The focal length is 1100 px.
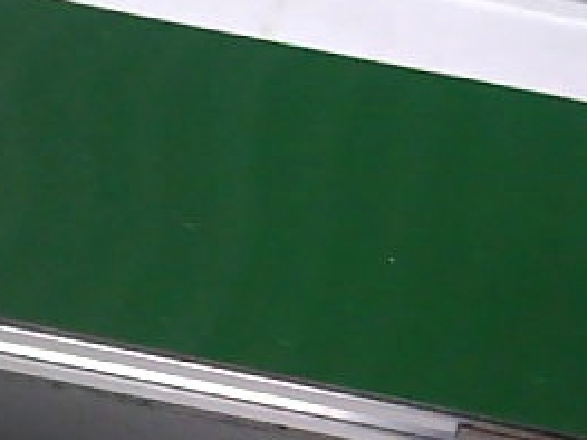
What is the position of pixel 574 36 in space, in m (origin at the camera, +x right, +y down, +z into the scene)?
(0.139, -0.091, 0.539)

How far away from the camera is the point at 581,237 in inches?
13.61

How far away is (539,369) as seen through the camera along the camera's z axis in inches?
12.12

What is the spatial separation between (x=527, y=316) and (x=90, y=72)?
6.92 inches

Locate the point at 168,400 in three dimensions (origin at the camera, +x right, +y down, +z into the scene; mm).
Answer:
(-35, 51, 314)

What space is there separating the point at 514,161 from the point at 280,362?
117mm

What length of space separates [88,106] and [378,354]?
0.456ft

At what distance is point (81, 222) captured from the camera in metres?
0.342

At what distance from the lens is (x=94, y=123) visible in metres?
0.374

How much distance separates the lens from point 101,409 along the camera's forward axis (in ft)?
1.225

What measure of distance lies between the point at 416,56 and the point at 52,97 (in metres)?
0.201

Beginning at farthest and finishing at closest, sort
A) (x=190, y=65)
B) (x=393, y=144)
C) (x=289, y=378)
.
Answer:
(x=190, y=65) → (x=393, y=144) → (x=289, y=378)

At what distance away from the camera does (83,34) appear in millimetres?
408

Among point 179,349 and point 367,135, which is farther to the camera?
point 367,135

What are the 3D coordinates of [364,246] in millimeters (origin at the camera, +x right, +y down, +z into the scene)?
(22, 8, 340)

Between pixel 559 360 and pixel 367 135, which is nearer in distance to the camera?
pixel 559 360

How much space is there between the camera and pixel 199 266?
33.1cm

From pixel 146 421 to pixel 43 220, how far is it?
77 mm

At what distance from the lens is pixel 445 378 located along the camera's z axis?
0.999 feet

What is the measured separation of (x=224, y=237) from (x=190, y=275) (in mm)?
18

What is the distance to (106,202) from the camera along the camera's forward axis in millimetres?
348

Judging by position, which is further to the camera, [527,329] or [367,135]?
[367,135]

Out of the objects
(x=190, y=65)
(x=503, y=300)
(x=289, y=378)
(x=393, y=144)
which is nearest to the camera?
(x=289, y=378)
